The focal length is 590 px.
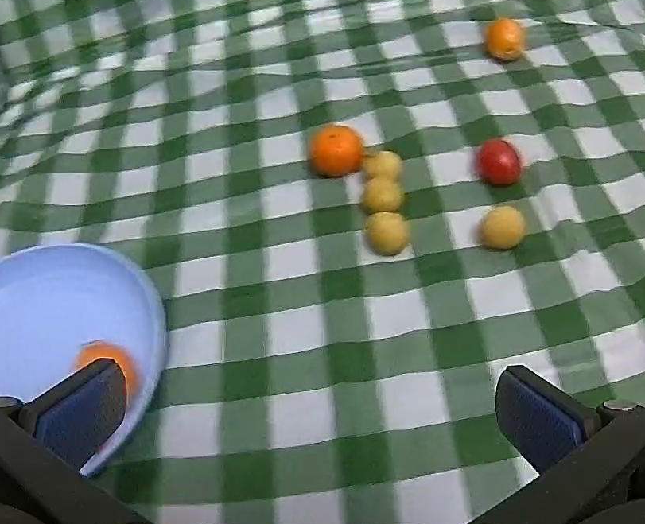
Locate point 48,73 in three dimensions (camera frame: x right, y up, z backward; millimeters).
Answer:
(-324, 220, -629)

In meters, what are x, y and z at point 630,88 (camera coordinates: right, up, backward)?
(0.258, 0.141, -0.436)

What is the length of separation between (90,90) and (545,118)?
0.442m

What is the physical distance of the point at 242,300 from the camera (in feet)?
1.212

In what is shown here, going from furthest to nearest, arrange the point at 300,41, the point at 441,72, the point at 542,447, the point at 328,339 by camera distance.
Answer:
the point at 300,41, the point at 441,72, the point at 328,339, the point at 542,447

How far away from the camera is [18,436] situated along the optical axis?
0.253ft

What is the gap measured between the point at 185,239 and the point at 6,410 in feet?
1.097

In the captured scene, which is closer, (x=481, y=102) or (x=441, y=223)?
(x=441, y=223)

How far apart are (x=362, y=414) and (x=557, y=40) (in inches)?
15.36

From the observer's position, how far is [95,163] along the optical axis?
0.483 meters

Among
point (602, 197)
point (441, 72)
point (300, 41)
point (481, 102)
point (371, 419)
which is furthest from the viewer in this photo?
point (300, 41)

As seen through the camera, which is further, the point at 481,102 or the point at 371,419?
the point at 481,102

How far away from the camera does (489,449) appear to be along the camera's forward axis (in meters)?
0.278

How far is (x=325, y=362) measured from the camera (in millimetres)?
328

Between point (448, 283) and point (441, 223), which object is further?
point (441, 223)

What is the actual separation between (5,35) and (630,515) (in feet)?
2.415

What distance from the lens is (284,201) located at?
42.4 cm

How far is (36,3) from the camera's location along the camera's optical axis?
586 millimetres

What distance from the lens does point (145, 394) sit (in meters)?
0.306

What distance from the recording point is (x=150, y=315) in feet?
1.126

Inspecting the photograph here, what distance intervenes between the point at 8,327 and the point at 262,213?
0.653 feet

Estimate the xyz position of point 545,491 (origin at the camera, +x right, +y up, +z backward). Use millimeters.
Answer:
(28, -29, -68)

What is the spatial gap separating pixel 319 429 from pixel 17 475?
0.243 m
